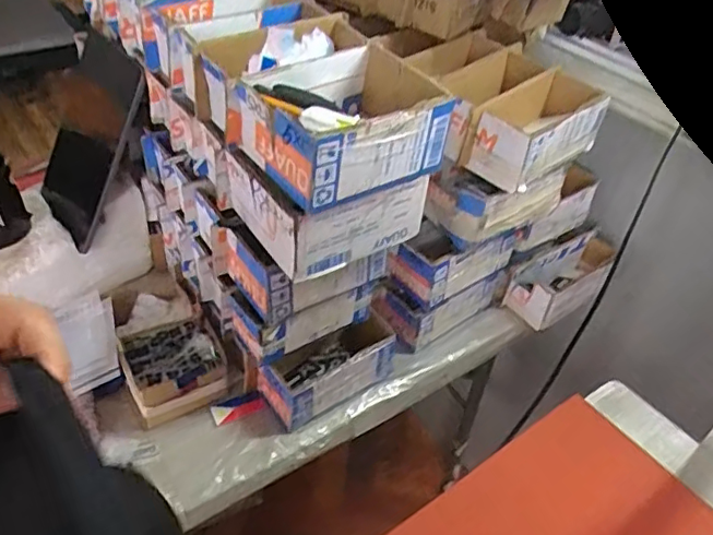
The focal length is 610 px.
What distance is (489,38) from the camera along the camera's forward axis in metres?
0.858

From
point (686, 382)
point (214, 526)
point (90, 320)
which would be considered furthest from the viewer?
point (214, 526)

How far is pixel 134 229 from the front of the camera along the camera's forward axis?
811mm

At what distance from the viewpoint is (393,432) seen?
152.0 cm

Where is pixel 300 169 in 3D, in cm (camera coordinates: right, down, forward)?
(-4.5, -8.0, 49.8)

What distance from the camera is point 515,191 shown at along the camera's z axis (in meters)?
0.695

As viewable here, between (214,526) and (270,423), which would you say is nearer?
(270,423)

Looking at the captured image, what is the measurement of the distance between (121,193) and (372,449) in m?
0.970

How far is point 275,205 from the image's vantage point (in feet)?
1.809

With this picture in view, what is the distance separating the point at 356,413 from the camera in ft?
2.509

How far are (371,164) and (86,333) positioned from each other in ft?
1.520

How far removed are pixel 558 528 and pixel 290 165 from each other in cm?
38.1

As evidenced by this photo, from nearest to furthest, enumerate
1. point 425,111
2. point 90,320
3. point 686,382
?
point 425,111
point 90,320
point 686,382

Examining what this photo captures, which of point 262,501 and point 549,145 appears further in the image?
point 262,501

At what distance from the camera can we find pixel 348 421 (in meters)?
0.761

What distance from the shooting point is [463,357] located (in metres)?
0.844

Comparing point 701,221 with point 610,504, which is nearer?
point 610,504

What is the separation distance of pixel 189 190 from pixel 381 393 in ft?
1.134

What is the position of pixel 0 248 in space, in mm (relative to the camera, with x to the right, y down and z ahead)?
(-452, -24, 775)

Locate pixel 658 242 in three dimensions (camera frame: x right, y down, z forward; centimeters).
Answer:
(43.7, -3.5, 88.2)

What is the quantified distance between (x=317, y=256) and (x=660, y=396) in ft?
2.413

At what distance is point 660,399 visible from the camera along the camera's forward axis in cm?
101.5

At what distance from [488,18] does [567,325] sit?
594 millimetres
